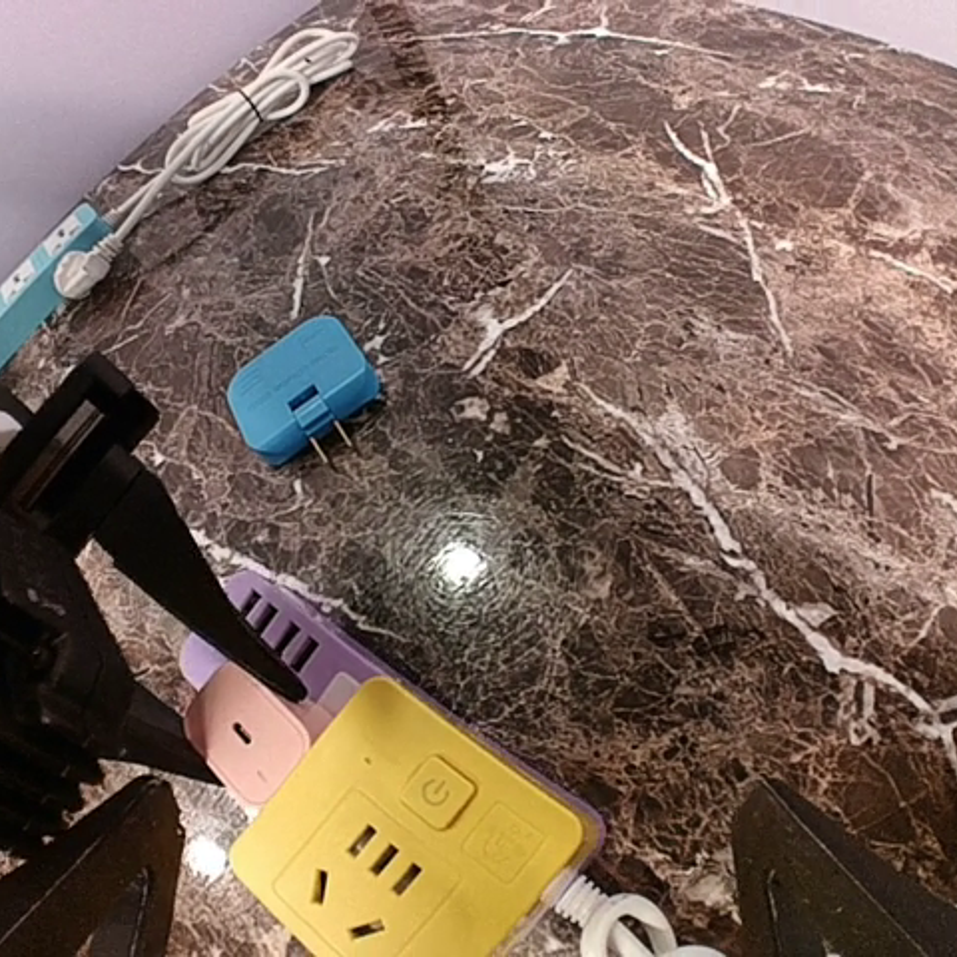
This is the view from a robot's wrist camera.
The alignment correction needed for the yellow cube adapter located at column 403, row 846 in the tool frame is 0.011 m left and 0.035 m down.
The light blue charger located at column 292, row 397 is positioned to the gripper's left.
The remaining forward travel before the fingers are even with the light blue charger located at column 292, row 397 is 0.221 m.
